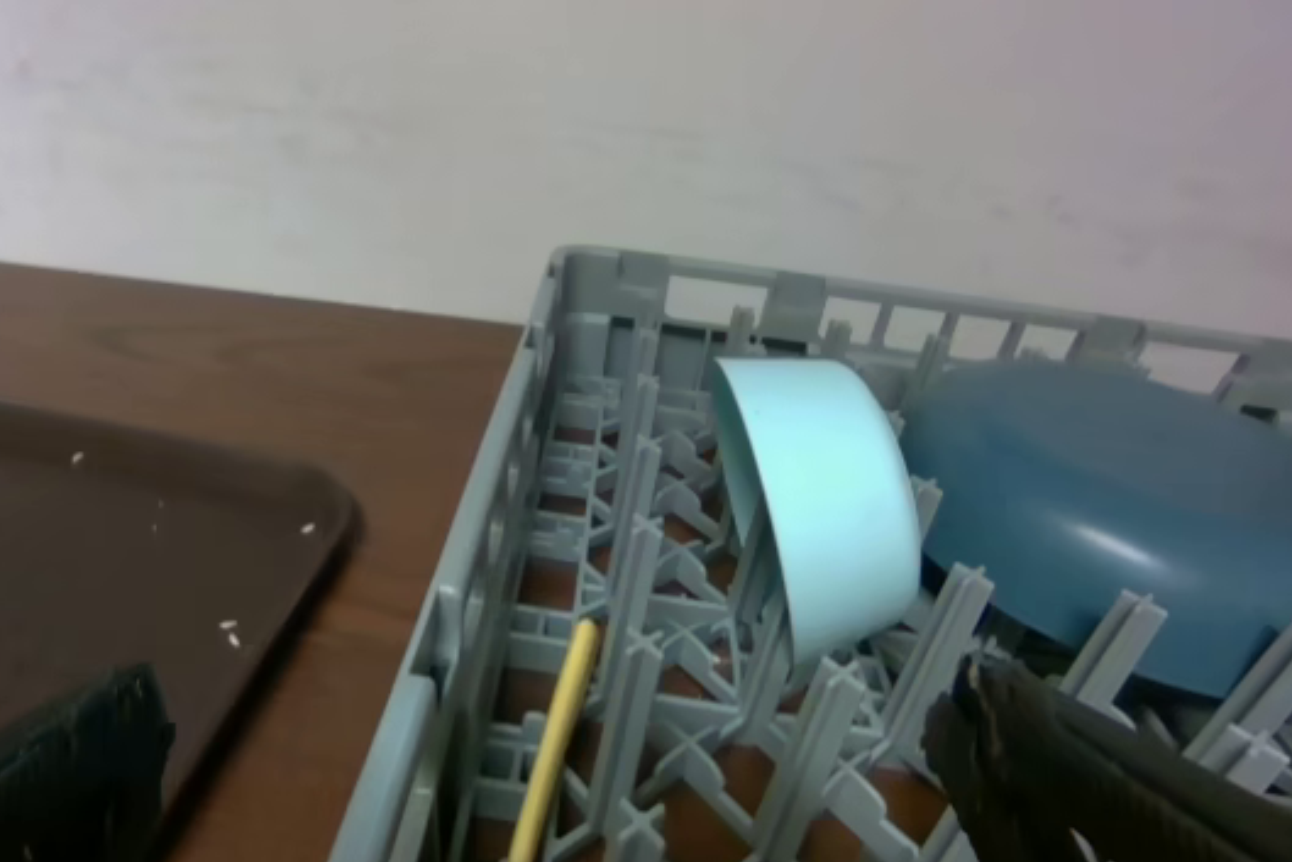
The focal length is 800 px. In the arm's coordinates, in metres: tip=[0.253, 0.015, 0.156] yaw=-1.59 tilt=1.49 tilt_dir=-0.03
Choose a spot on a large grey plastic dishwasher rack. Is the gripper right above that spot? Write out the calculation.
Large grey plastic dishwasher rack: pixel (599, 438)
Spot straight below the gripper: below the picture
Error right in the picture ≈ 0.043 m
Error up in the picture ≈ 0.333 m
Picture right, in the arm's axes = (cos(yaw), sin(yaw)) = (cos(-1.59), sin(-1.59)) = (-0.019, -1.000)
Picture up, in the arm's axes = (-sin(yaw), cos(yaw)) = (1.000, -0.019)
Move = error right · picture right + error up · picture up = 0.043 · (-0.019, -1.000) + 0.333 · (1.000, -0.019) = (0.332, -0.049) m
New position = tip + move = (0.253, 0.015) + (0.332, -0.049) = (0.585, -0.034) m
Length of the move = √(0.332² + (-0.049)²) = 0.336 m
Lined up (within 0.02 m)? 0.336 ≥ 0.02, so no
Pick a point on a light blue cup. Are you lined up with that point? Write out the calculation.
Light blue cup: pixel (809, 448)
Spot straight below the gripper: below the picture
Error right in the picture ≈ 0.088 m
Error up in the picture ≈ 0.152 m
Picture right, in the arm's axes = (cos(yaw), sin(yaw)) = (cos(-1.59), sin(-1.59)) = (-0.019, -1.000)
Picture up, in the arm's axes = (-sin(yaw), cos(yaw)) = (1.000, -0.019)
Move = error right · picture right + error up · picture up = 0.088 · (-0.019, -1.000) + 0.152 · (1.000, -0.019) = (0.150, -0.091) m
New position = tip + move = (0.253, 0.015) + (0.150, -0.091) = (0.403, -0.076) m
Length of the move = √(0.150² + (-0.091)²) = 0.175 m
Lined up (within 0.02 m)? 0.175 ≥ 0.02, so no
